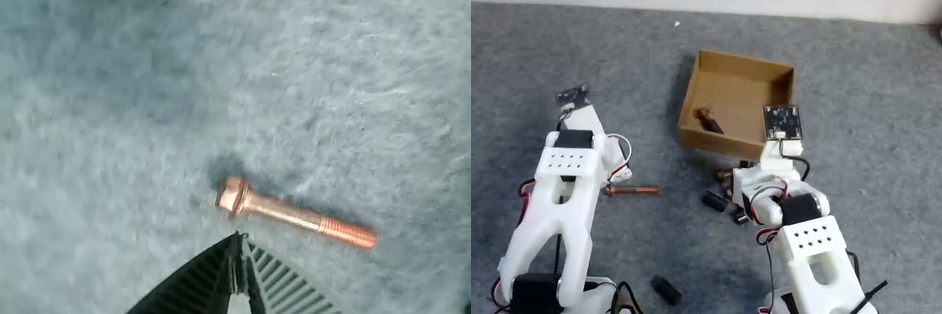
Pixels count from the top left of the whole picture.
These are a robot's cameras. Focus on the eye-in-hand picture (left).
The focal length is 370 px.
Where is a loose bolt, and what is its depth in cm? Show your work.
Location: (291, 213)
Edge pixels: (219, 191), (376, 236)
Apparent size = sqrt((376 - 219)^2 + (236 - 191)^2) = 163 px
Physical size: about 7.7 cm
Depth = focal length * physical size / apparent size = 370 * 7.7 / 163 = 17.5 cm
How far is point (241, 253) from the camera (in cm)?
12.4
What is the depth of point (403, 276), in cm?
18.3
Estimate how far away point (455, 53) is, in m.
0.156
